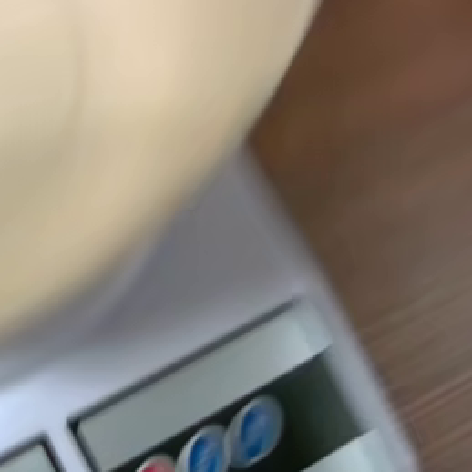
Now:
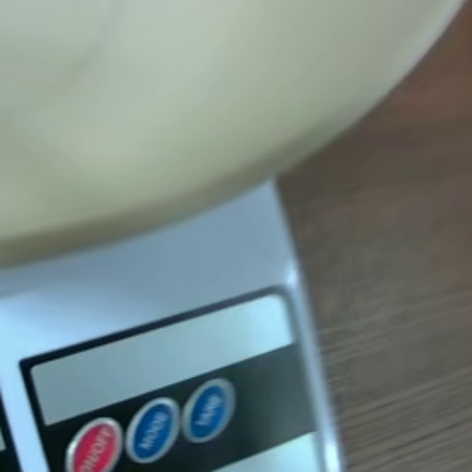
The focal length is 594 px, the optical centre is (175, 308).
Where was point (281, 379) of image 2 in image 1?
[323, 386]
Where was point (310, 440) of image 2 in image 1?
[369, 439]
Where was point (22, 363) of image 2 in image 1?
[69, 420]
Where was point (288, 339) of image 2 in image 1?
[325, 344]
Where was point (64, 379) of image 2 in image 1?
[111, 429]
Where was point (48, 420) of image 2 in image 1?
[103, 468]
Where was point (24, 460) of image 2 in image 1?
out of view
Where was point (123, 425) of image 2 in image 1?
[174, 460]
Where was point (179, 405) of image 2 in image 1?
[225, 431]
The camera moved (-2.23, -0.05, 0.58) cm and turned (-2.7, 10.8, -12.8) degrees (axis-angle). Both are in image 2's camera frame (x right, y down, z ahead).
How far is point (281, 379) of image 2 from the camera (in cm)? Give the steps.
In image 1: (323, 386)
Lens distortion: small
Without the rotation = (323, 386) rotated by (2.7, -10.8, 12.8) degrees = (191, 374)
Disparity in x = 191 - 281 = -90 px
Pixels from centre = 191 - 175 = 16 px
Depth = (focal length × move right - pixels from centre × move ahead) / disparity = (594 × (-2.23) - 16 × 0.58) / (-90) = (-1324.62 - 9.28) / (-90) = -1333.9 / (-90) = 14.8 cm
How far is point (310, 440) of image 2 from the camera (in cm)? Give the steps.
In image 1: (369, 439)
Lens distortion: small
Without the rotation = (369, 439) rotated by (2.7, -10.8, 12.8) degrees = (222, 431)
Disparity in x = 222 - 310 = -88 px
Pixels from centre = 222 - 175 = 47 px
Depth = (focal length × move right - pixels from centre × move ahead) / disparity = (594 × (-2.23) - 47 × 0.58) / (-88) = (-1324.62 - 27.26) / (-88) = -1351.88 / (-88) = 15.4 cm
